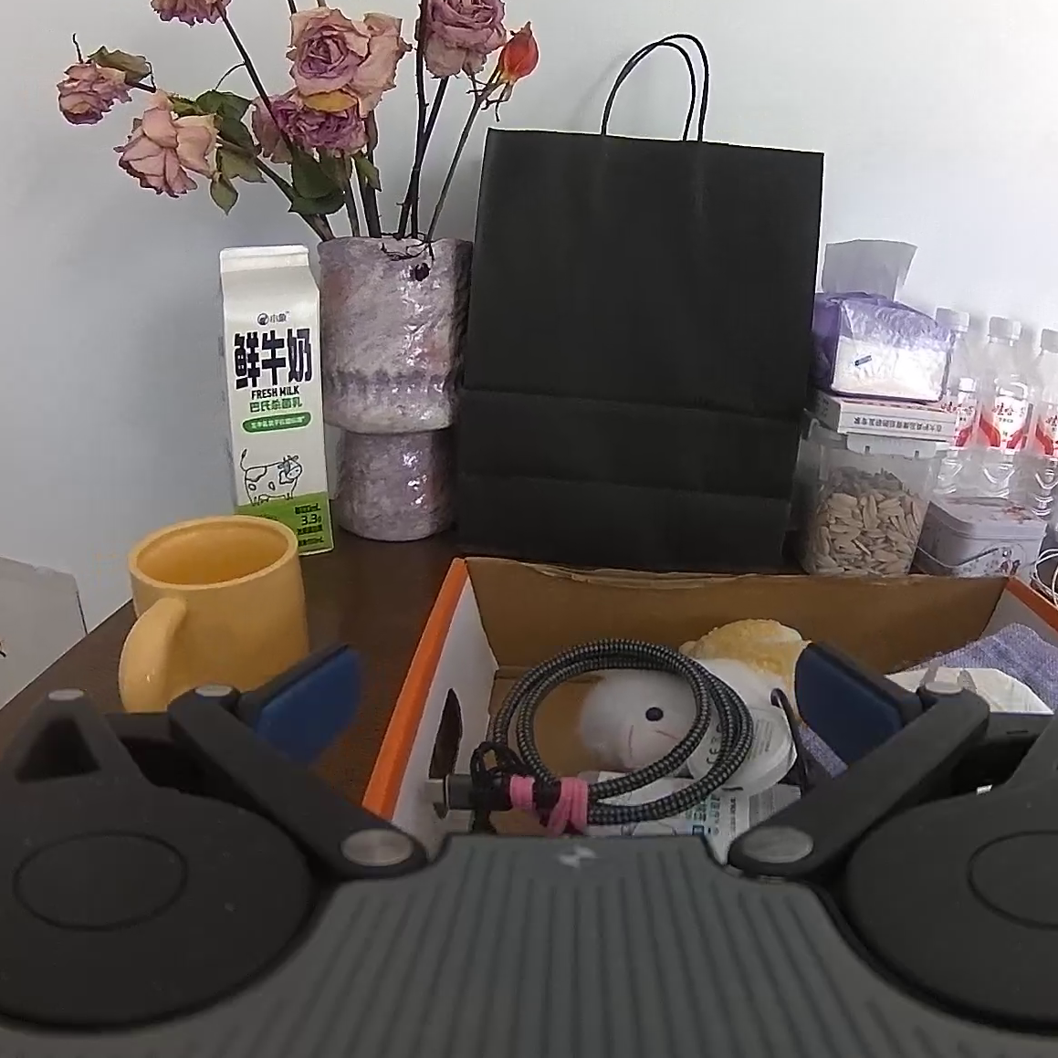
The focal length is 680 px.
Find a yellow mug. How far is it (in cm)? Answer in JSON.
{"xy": [216, 592], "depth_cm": 28.3}
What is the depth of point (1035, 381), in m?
0.55
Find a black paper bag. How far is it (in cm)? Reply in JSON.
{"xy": [637, 346], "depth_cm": 49.1}
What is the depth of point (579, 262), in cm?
48.0
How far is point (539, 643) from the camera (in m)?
0.36
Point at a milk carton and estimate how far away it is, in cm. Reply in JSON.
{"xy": [275, 400], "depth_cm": 45.7}
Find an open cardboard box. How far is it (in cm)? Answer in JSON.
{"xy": [436, 674], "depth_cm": 25.5}
